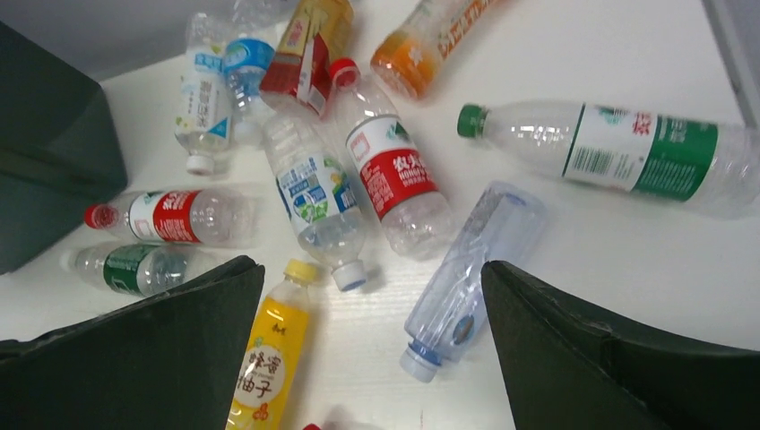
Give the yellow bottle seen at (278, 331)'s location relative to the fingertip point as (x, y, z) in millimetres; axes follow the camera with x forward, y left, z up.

[212, 90, -93]

